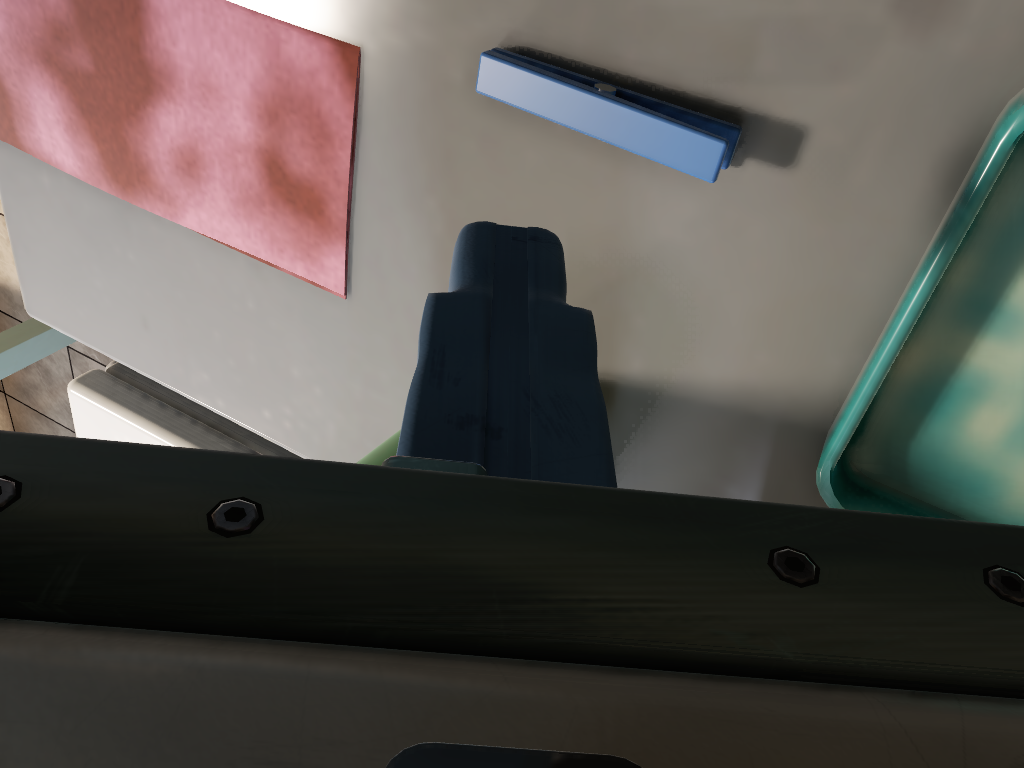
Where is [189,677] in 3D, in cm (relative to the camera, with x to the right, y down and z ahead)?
(-2.3, 2.1, 5.7)

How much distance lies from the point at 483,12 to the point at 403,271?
90 millimetres

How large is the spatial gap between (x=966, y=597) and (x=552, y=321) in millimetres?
70

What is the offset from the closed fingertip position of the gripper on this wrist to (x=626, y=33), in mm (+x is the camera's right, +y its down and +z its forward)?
(30, -67, 44)

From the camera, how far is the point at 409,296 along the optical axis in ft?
0.924

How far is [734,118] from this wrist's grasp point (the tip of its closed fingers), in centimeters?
8.4

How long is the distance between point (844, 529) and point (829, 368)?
0.158m

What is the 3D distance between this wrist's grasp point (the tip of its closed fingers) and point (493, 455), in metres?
0.069

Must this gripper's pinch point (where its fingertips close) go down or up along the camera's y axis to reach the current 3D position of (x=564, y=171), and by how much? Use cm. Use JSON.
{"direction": "up", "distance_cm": 3.8}

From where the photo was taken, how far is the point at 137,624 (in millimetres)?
63

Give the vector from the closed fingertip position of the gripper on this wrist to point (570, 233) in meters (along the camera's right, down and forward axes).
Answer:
(0.019, -0.022, 0.079)

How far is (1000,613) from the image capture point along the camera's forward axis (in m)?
0.072

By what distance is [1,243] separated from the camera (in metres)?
1.902

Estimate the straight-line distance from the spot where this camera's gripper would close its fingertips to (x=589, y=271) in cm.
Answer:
8.7

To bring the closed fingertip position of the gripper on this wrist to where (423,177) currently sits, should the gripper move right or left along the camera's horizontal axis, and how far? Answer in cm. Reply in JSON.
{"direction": "left", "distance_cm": 2.7}

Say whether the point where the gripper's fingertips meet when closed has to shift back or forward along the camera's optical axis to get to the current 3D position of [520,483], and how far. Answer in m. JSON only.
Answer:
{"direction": "back", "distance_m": 0.084}

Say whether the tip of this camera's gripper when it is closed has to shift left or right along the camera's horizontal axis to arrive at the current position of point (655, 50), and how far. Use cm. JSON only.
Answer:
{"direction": "right", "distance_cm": 3.8}

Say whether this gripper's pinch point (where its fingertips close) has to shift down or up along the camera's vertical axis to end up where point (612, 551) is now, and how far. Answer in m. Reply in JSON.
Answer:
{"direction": "down", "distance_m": 0.038}

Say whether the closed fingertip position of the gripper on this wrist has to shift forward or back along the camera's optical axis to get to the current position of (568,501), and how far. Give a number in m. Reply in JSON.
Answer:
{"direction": "back", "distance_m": 0.085}

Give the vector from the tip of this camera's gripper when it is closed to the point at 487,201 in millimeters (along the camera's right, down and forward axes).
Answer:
(-6, -33, 87)
